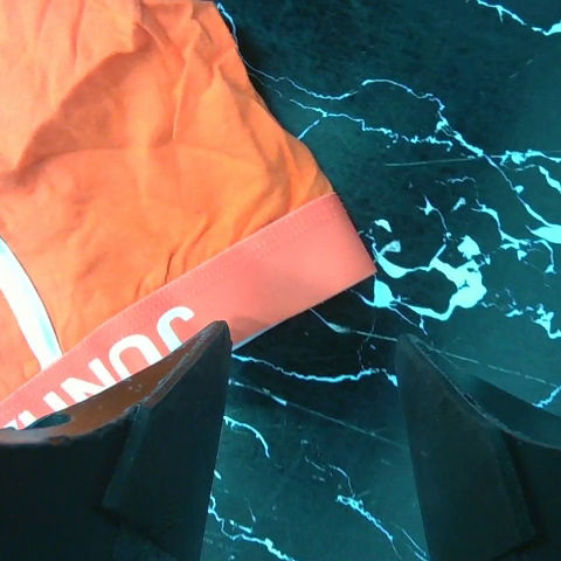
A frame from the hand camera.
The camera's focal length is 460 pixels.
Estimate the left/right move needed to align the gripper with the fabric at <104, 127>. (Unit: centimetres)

left: 6.2 cm

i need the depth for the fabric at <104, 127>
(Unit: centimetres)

about 14.0 cm

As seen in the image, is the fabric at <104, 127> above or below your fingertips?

above

